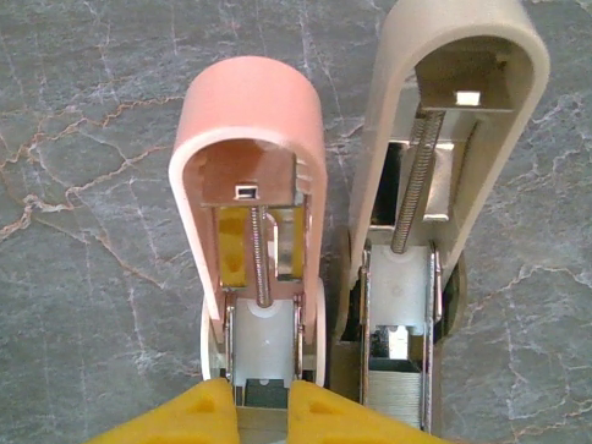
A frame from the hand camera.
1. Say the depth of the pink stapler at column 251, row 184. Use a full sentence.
The depth of the pink stapler at column 251, row 184 is 0.079 meters.
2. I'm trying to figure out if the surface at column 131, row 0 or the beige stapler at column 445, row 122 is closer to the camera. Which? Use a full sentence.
From the camera's viewpoint, the closer of the surface at column 131, row 0 and the beige stapler at column 445, row 122 is the beige stapler at column 445, row 122.
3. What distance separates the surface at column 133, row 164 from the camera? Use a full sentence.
The scene depth at the surface at column 133, row 164 is 0.131 meters.
